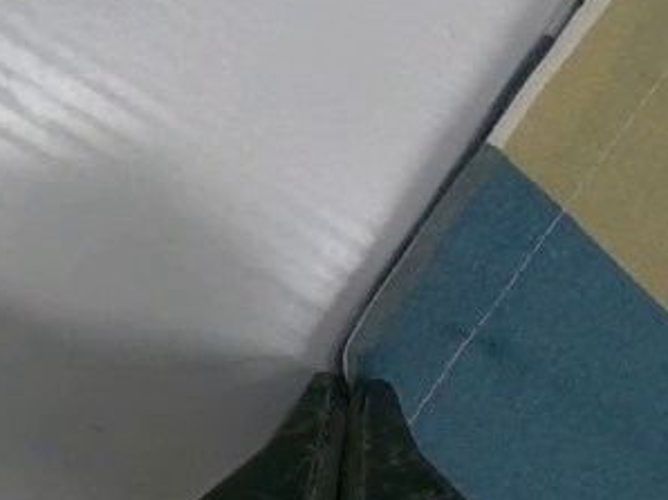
What's the distance to point <182, 176> from the camera position? (in centimetres) 14.1
What's the distance to point <200, 106> from the camera position? (in centimetres) 14.2
What's the distance to point <601, 245> from the camera position? (in centimetres) 16.3
What's the distance to point <140, 330> from the camera position? (in centimetres) 13.9
What's the distance to point <592, 299> from the camera position? (in centimetres) 16.3
